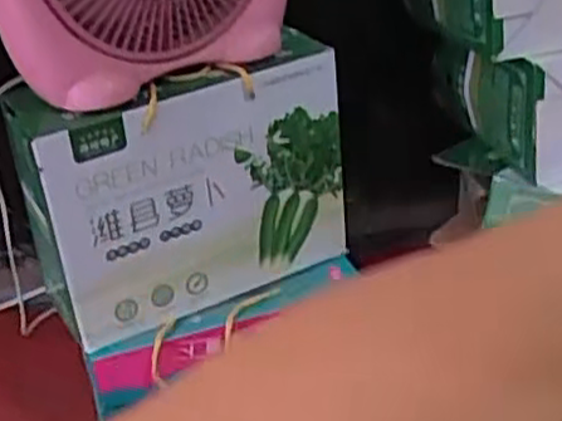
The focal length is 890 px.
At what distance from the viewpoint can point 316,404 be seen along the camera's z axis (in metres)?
0.250

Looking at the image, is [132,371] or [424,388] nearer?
[424,388]

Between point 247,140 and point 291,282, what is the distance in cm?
19.0

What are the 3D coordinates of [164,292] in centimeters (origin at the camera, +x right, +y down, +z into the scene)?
(-13.3, 9.3, 100.5)

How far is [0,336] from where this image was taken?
3.727 feet

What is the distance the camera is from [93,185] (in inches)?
35.76

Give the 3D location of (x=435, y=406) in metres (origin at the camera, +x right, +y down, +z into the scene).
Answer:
(0.042, 0.054, 0.243)

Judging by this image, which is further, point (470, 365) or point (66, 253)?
point (66, 253)

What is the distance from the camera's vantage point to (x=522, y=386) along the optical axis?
24.4 cm

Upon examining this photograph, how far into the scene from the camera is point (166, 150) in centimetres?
93.5

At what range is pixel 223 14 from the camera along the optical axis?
38.17 inches

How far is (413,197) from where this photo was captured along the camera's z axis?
1.340 metres

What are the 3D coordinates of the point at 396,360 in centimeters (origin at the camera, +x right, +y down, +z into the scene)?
(3.2, 4.1, 24.5)

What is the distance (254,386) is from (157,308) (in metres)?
0.764

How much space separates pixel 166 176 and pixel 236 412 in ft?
2.331

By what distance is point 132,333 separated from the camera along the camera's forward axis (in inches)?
38.78

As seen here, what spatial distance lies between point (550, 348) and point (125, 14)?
30.93 inches

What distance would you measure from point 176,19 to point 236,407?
0.774m

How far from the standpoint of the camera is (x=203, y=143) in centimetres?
95.8

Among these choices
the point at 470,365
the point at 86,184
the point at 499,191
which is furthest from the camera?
the point at 499,191

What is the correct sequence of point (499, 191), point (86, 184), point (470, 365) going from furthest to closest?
point (499, 191), point (86, 184), point (470, 365)

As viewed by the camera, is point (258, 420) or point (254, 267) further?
point (254, 267)

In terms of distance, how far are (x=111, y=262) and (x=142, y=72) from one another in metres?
0.205
